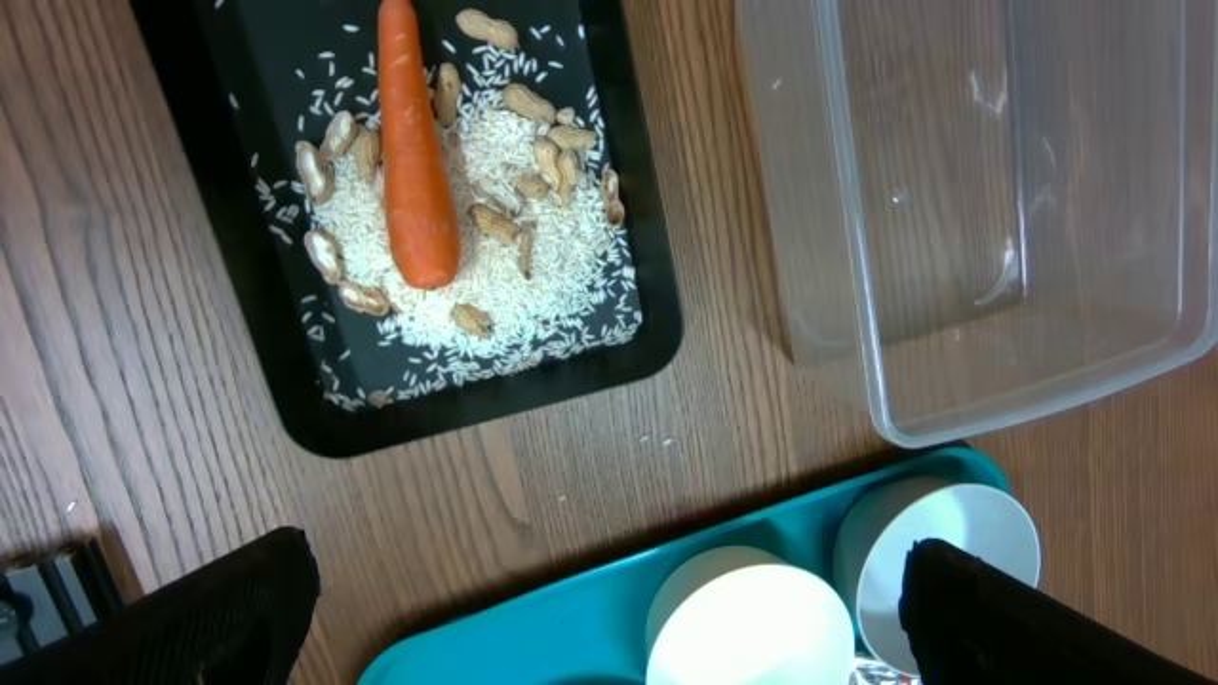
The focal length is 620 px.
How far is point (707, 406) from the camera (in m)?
0.352
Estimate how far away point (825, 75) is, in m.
0.230
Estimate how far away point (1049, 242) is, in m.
0.365
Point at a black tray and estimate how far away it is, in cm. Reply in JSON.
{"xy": [204, 39], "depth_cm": 26.6}
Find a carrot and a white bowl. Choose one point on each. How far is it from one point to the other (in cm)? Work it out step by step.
Carrot: pixel (421, 212), depth ≈ 26.9 cm
White bowl: pixel (746, 617), depth ≈ 34.1 cm
Offset across the image ≈ 26.2 cm
Depth offset = 34.1 - 26.9 = 7.2 cm
Distance = √(offset across the image² + depth offset²) = √(26.2² + 7.2²) = 27.2 cm
